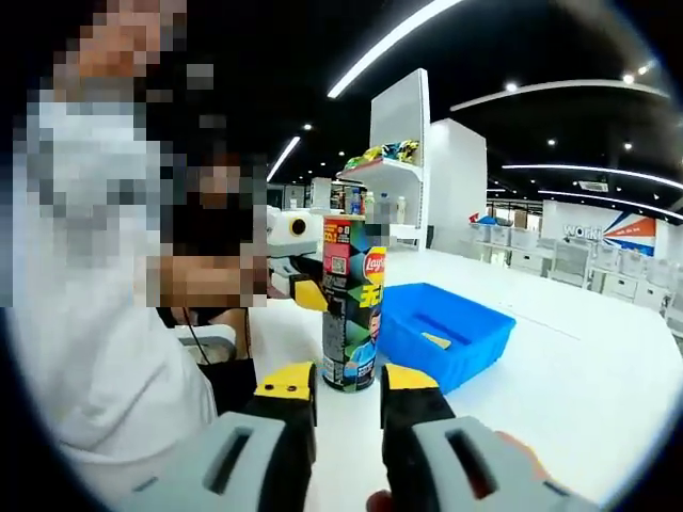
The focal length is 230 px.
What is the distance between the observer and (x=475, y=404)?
7.92 inches

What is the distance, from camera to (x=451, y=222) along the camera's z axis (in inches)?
111.04

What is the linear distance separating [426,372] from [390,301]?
19.5cm

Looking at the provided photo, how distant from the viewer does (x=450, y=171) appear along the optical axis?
2708mm

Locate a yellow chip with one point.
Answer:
(435, 341)

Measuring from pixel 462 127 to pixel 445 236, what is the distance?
1780 mm

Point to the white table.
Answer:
(566, 395)

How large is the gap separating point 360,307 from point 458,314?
24.3 cm

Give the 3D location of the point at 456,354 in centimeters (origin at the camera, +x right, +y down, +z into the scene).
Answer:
(10.5, 10.1, 20.1)

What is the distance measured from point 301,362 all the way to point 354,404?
0.357ft

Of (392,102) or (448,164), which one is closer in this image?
(392,102)

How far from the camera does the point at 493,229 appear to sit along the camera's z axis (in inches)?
94.31

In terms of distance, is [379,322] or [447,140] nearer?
[379,322]

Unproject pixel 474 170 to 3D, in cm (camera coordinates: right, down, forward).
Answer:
(186.1, -134.9, 296.8)

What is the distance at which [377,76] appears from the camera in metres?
2.260

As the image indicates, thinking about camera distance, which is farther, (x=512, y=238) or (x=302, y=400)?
(x=512, y=238)

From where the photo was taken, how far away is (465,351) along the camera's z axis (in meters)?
0.207

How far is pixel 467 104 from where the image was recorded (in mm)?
2342

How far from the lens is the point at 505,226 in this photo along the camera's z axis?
7.427 feet
